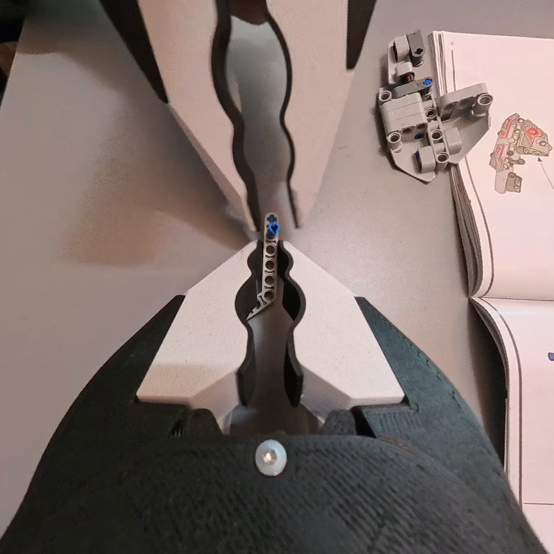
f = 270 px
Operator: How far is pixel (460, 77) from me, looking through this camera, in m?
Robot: 0.185 m
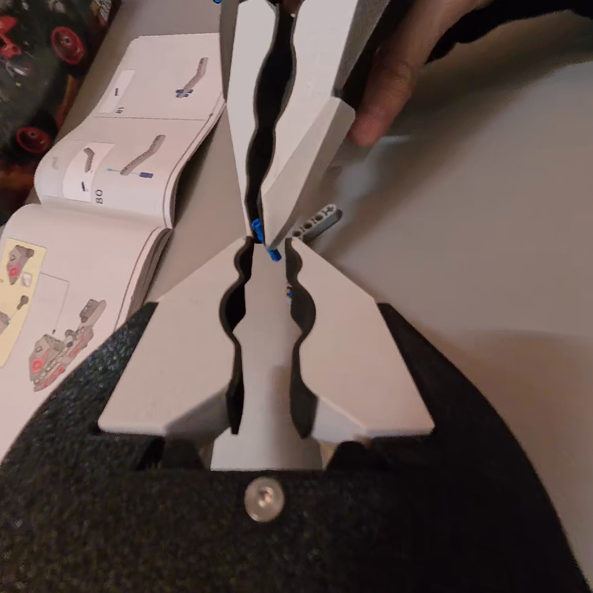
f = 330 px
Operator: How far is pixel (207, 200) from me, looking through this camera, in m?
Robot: 0.217 m
